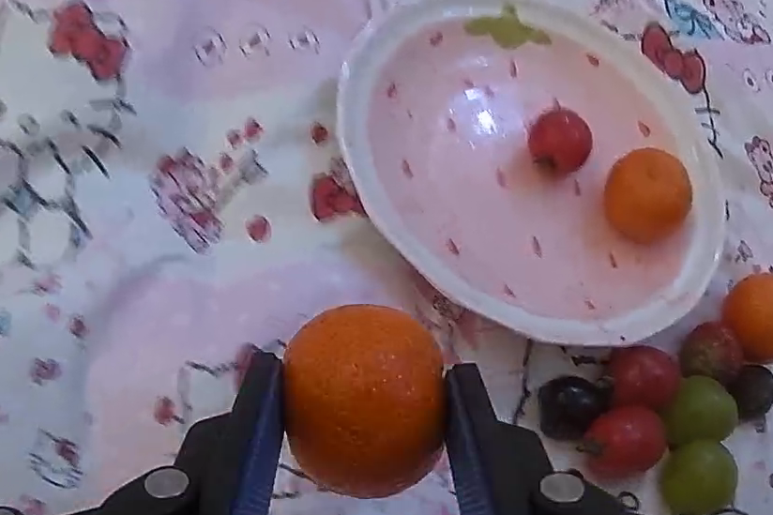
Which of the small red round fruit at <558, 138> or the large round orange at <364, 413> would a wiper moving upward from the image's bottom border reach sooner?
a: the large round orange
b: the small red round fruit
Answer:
a: the large round orange
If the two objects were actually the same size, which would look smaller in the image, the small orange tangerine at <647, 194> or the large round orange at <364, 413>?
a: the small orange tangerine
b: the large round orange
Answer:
a: the small orange tangerine
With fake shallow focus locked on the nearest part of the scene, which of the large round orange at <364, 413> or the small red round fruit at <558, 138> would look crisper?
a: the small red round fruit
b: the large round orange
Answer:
b: the large round orange
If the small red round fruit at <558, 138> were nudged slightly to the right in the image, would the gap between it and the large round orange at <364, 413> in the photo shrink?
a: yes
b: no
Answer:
b: no
